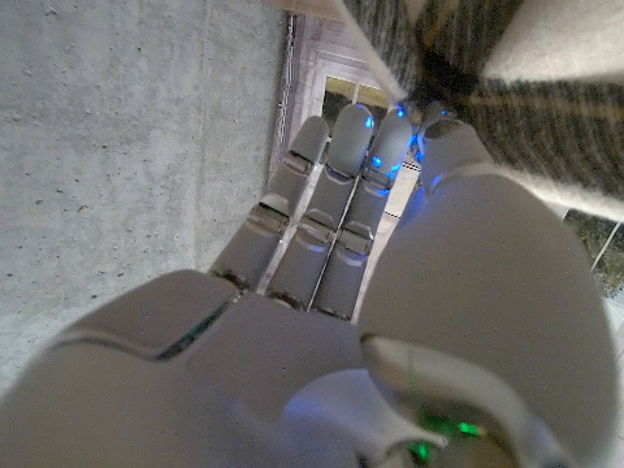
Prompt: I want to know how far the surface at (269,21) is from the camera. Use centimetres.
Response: Close to 71.9 centimetres.

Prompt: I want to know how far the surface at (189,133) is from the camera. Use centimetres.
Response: Close to 67.4 centimetres.

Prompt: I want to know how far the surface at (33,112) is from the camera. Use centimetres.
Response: Close to 48.2 centimetres.

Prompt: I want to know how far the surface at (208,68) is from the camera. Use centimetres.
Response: Close to 65.3 centimetres.

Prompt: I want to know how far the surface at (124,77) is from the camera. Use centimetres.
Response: Close to 54.8 centimetres.

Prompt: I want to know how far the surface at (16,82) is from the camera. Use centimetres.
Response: Close to 45.8 centimetres.

